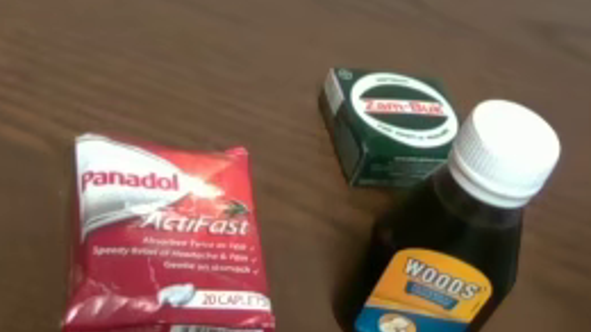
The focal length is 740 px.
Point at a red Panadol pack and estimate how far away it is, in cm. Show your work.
Position in the image: (167, 312)
Edges: (71, 255), (262, 267)
Apparent span = √((262 - 71)² + (267 - 255)²) = 191 px
Real span ≈ 6.5 cm
Depth = focal length · real span / apparent span = 740 · 6.5 / 191 = 25.2 cm
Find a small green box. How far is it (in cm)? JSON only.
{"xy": [389, 117], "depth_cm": 35.9}
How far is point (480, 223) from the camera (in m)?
0.234
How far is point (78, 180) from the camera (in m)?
0.272
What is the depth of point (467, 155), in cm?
22.9
